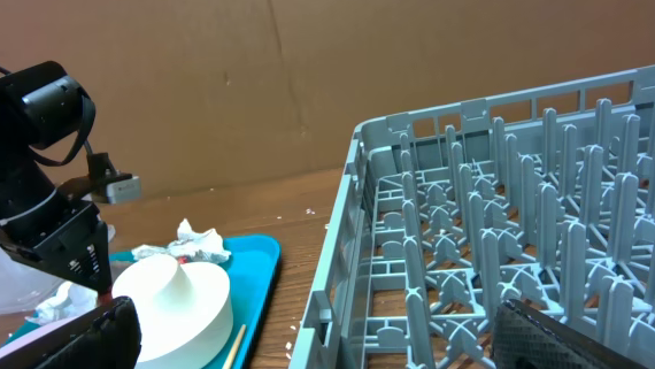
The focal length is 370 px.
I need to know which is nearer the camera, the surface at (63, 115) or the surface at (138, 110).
the surface at (63, 115)
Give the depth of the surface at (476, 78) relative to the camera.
about 21.8 in
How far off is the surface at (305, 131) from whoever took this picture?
about 24.8 in
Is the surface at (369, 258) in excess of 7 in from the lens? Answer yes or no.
yes
